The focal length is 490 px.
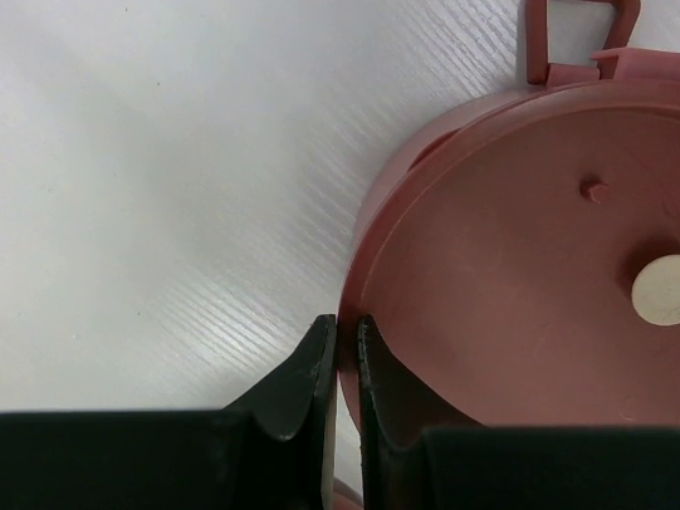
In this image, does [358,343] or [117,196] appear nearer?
[358,343]

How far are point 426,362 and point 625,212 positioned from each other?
0.072 meters

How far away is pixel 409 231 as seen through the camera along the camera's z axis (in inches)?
5.46

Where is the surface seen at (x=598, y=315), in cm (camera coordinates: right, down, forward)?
(7.8, 1.8, 14.7)

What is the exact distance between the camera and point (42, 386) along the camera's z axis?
9.31 inches

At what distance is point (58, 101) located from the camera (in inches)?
7.62

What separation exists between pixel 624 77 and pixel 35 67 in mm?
203

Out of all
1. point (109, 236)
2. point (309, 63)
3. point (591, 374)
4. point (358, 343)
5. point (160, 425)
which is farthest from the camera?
point (109, 236)

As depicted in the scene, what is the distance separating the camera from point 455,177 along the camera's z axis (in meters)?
0.133

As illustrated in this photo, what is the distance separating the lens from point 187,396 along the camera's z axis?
0.769 ft

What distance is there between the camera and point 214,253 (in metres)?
0.211

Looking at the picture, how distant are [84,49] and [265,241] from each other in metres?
0.100

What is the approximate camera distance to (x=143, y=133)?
0.196m

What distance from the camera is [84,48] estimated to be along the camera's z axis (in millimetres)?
187

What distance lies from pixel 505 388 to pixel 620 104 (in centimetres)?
8.9

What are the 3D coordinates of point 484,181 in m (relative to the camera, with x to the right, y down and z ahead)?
(0.039, -0.020, 0.134)

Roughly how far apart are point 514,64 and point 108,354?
21.5 cm

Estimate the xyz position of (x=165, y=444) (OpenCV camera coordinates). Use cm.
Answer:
(-1.2, 1.3, 3.3)

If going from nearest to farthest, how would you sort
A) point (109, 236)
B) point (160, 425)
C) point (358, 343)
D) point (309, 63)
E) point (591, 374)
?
point (160, 425) < point (358, 343) < point (591, 374) < point (309, 63) < point (109, 236)

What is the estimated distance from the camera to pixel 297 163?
0.197m

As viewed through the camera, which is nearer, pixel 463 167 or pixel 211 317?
pixel 463 167

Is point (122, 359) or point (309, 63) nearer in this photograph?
point (309, 63)

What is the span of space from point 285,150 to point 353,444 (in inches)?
5.68
